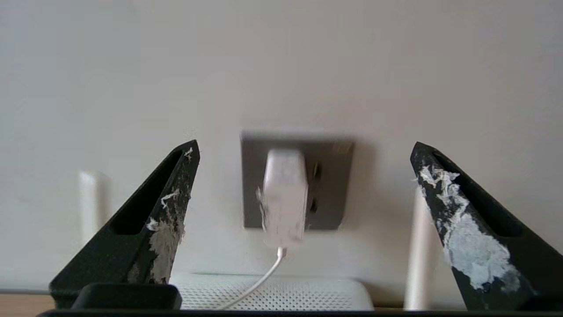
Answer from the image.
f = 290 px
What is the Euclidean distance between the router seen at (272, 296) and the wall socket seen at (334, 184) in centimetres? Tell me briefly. Best guess: 12.8 cm.
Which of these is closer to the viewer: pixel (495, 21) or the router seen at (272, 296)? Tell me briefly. Pixel (495, 21) sits closer.
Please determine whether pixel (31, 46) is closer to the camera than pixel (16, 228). Yes.
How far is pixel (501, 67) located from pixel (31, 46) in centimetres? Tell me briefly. Just about 37.5 cm.
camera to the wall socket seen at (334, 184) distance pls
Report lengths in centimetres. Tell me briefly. Somewhere near 23.1 cm.
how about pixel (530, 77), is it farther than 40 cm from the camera No.
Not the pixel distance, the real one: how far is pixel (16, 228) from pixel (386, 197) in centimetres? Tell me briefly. It comes to 37.4 cm.
